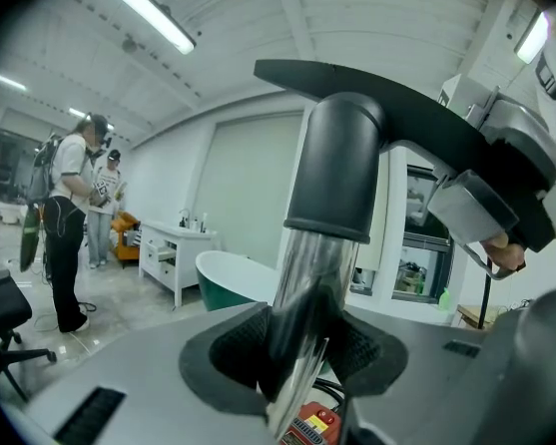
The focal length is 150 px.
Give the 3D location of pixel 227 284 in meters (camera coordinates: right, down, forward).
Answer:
(-0.429, 0.513, 1.172)

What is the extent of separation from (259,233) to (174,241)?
91.9 centimetres

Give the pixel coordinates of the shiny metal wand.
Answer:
[308,295]

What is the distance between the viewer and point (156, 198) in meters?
2.453

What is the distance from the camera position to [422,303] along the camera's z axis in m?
1.035

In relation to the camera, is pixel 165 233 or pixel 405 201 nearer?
pixel 405 201

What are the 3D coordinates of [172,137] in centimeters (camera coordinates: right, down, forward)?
(-221.2, -176.9, 260.0)

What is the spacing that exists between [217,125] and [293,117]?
4.582ft

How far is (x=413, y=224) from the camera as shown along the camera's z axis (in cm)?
123.6

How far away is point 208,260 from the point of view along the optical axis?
114.1cm

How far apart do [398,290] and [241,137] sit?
2.862m

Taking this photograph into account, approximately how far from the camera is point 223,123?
2.300 metres

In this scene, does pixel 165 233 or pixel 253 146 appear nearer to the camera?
pixel 165 233

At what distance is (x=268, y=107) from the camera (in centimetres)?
185.4

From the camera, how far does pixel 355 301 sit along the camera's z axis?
1168 mm

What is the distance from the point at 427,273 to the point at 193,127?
4.113m

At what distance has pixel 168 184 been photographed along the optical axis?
7.704 feet

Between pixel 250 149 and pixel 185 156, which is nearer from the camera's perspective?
pixel 250 149
